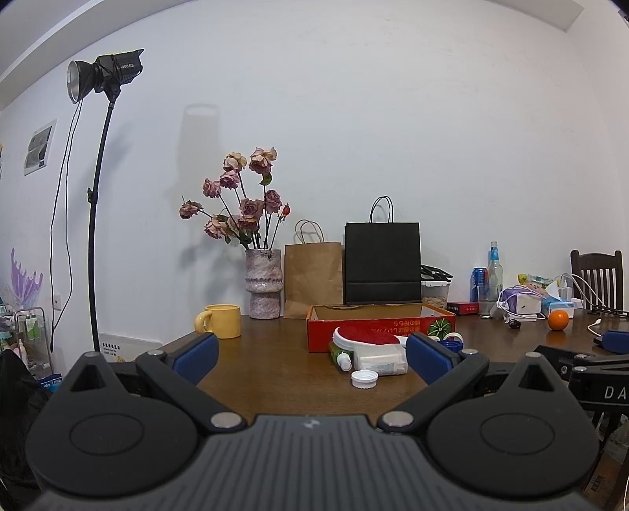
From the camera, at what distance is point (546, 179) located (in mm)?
980

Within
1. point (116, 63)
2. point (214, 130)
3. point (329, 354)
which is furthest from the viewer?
point (214, 130)

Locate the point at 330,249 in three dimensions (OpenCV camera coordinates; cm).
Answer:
(5.7, -4.7, 100.9)

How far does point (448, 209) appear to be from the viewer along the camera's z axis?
1.027 metres

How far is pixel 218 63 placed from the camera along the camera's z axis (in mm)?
1117

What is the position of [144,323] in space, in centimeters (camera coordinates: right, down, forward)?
(-75.5, 27.0, 113.4)

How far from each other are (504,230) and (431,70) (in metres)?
0.774

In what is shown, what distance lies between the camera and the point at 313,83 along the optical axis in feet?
3.536

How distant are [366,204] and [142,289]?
1009 millimetres

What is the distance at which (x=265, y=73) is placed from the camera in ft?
3.597

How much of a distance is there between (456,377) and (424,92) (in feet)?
4.259

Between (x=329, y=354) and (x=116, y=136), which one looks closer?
(x=329, y=354)

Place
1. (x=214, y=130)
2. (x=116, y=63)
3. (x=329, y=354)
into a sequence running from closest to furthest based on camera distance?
1. (x=329, y=354)
2. (x=116, y=63)
3. (x=214, y=130)

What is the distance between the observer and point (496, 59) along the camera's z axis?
1.004m

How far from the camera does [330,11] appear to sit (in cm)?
107.6

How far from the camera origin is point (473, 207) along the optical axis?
1017mm

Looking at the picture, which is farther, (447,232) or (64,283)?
(64,283)

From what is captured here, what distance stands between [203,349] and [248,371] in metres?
0.402

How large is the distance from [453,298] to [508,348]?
1.724 ft

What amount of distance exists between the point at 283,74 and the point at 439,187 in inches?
32.08

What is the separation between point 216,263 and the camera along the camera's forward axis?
110.6cm

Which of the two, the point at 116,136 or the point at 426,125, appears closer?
the point at 426,125

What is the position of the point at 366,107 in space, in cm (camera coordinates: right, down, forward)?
(21.3, -62.8, 105.8)
